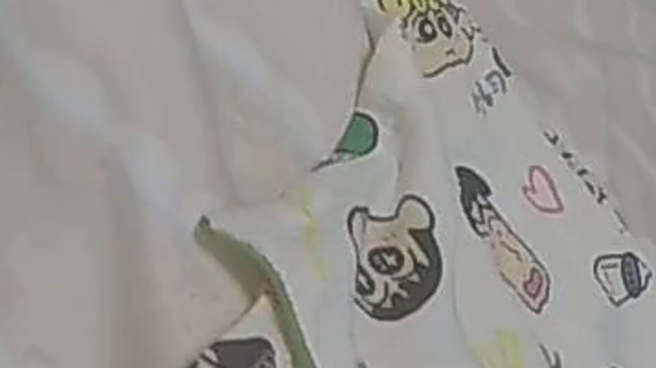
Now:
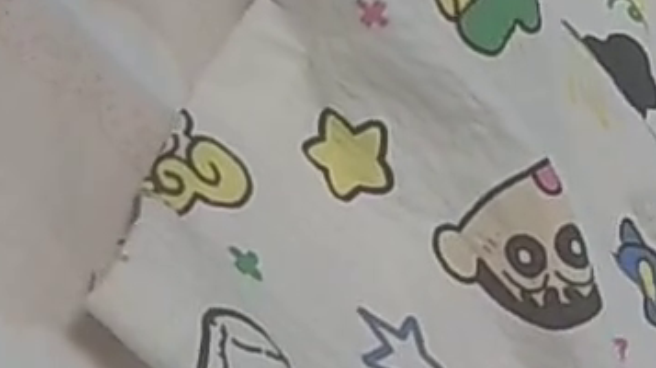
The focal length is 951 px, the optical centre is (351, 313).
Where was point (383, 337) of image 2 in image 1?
out of view
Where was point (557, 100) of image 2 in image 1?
out of view
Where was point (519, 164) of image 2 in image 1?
out of view
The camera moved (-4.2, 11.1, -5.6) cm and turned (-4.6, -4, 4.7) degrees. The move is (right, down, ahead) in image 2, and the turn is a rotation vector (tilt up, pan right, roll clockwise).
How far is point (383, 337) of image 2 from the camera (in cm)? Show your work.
In image 1: out of view, so can't triangulate
Depth ≈ 20.5 cm
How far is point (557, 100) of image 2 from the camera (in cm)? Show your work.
In image 1: out of view, so can't triangulate
Depth ≈ 25.7 cm
